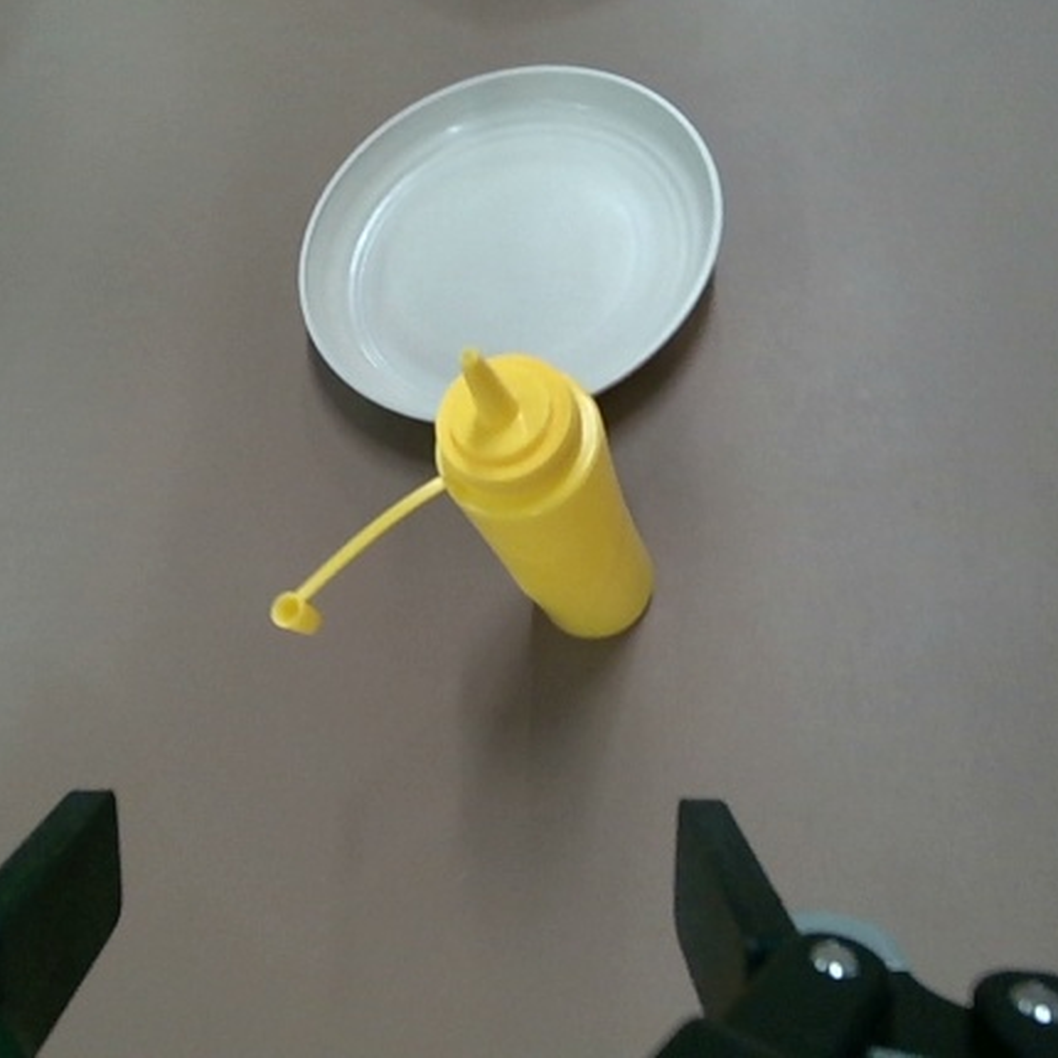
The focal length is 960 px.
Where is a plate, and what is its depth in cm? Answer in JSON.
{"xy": [537, 210], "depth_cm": 45.7}
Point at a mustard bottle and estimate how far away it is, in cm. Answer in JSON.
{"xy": [525, 461], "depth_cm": 24.7}
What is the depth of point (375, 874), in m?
0.356
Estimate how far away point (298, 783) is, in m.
0.378
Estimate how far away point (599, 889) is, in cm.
33.3
